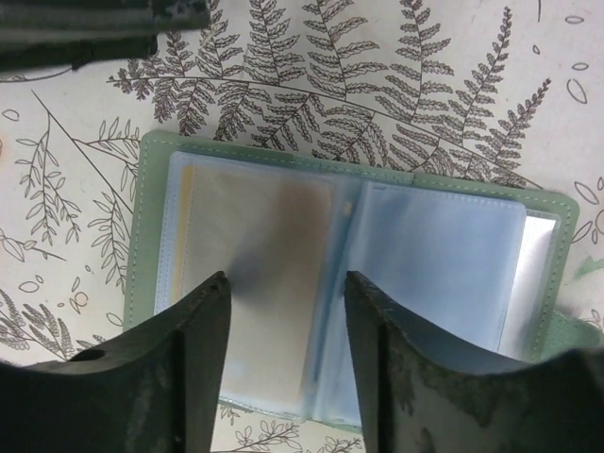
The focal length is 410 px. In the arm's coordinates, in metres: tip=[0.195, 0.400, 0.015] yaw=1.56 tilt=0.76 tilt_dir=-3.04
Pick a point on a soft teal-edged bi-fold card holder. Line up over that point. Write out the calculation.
Soft teal-edged bi-fold card holder: at (284, 219)
Going straight down, the gripper lands at: (290, 275)
Gap right in the image ≈ -0.002 m
Gap up in the image ≈ 0.022 m
Image right, in the arm's axes = (cos(yaw), sin(yaw)) = (cos(1.56), sin(1.56)) = (0.011, 1.000)
Image up, in the arm's axes = (-sin(yaw), cos(yaw)) = (-1.000, 0.011)
Move = gap right · image right + gap up · image up = -0.002 · (0.011, 1.000) + 0.022 · (-1.000, 0.011) = (-0.022, -0.002) m
Target = tip + move = (0.195, 0.400) + (-0.022, -0.002) = (0.173, 0.398) m
Length of the move = √((-0.022)² + (-0.002)²) = 0.022 m
Already lined up (within 0.02 m)? 0.022 ≥ 0.02, so no
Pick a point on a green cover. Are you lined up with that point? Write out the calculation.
Green cover: at (564, 334)
Going straight down, the gripper lands at: (290, 275)
Gap right in the image ≈ 0.103 m
Gap up in the image ≈ -0.021 m
Image right, in the arm's axes = (cos(yaw), sin(yaw)) = (cos(1.56), sin(1.56)) = (0.011, 1.000)
Image up, in the arm's axes = (-sin(yaw), cos(yaw)) = (-1.000, 0.011)
Move = gap right · image right + gap up · image up = 0.103 · (0.011, 1.000) + (-0.021) · (-1.000, 0.011) = (0.022, 0.103) m
Target = tip + move = (0.195, 0.400) + (0.022, 0.103) = (0.217, 0.503) m
Length of the move = √(0.022² + 0.103²) = 0.105 m
Lined up (within 0.02 m)? 0.105 ≥ 0.02, so no
